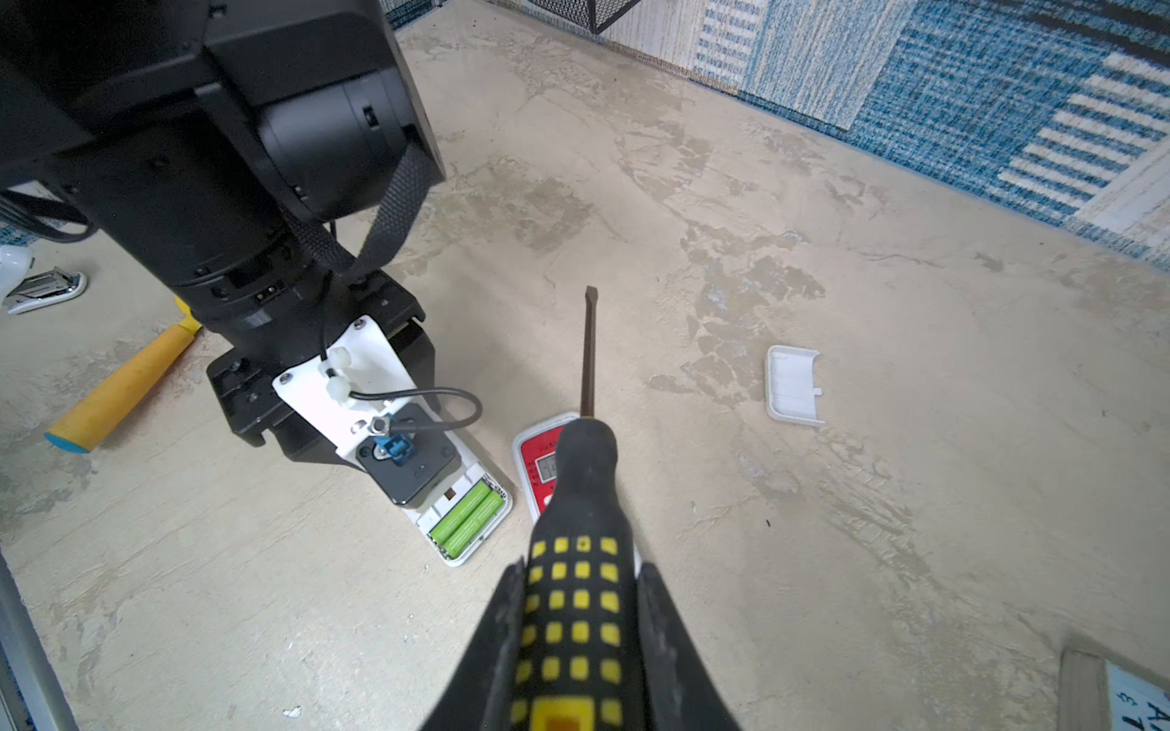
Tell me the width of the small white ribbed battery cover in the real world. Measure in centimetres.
3.8 centimeters
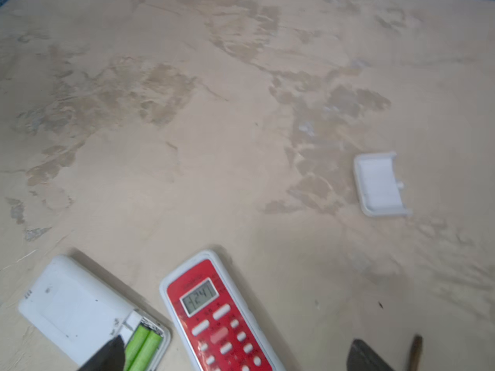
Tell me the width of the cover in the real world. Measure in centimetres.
3.9 centimeters
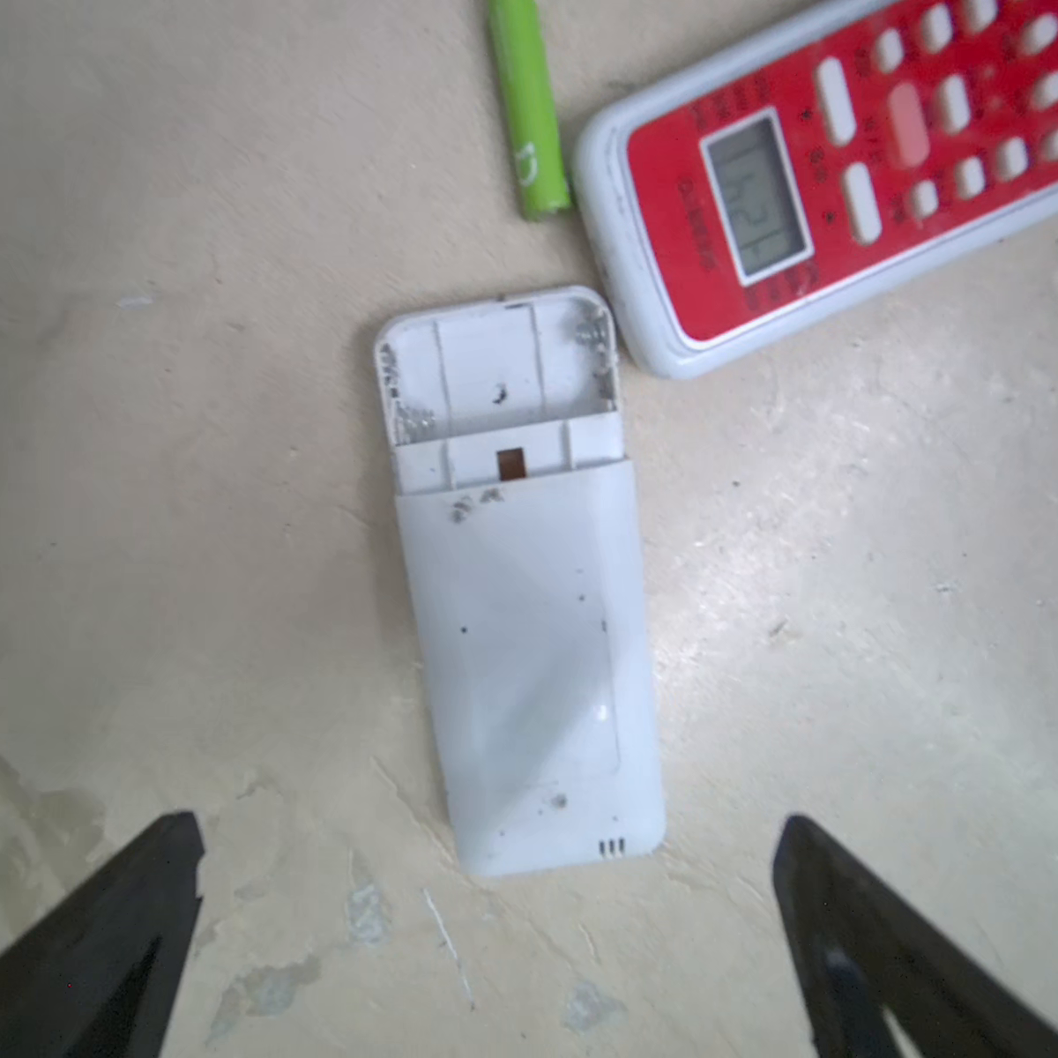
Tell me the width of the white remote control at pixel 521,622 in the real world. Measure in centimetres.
5.3 centimeters
